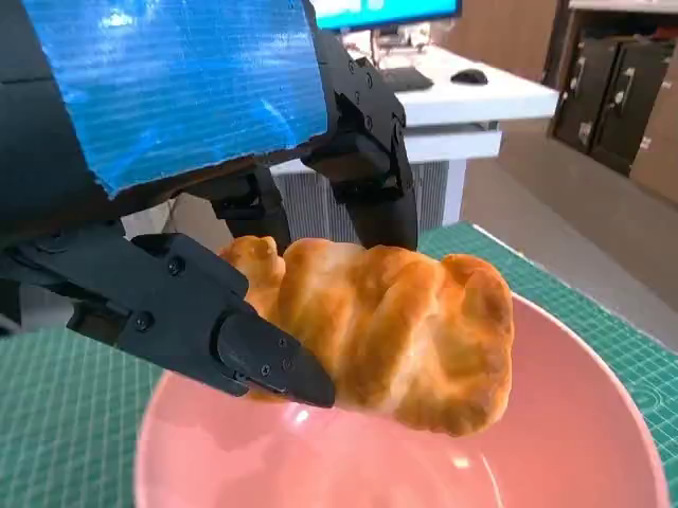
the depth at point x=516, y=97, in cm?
87.9
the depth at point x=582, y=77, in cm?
230.2
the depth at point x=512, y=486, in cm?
21.7
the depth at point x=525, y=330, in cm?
22.0
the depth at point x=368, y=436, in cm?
25.4
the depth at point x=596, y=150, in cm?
225.8
